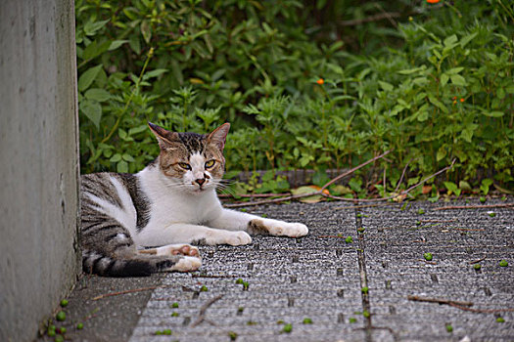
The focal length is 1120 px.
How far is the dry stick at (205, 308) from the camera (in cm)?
478.1
